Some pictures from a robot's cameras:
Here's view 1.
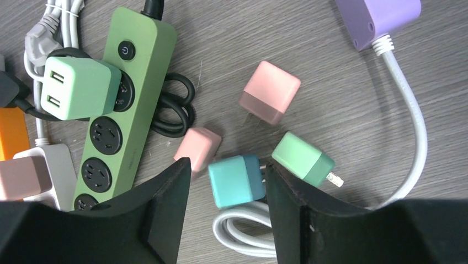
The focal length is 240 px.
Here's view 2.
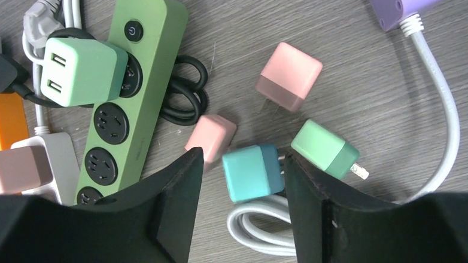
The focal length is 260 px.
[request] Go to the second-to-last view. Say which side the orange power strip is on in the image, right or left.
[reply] left
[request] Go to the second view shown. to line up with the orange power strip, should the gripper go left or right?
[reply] left
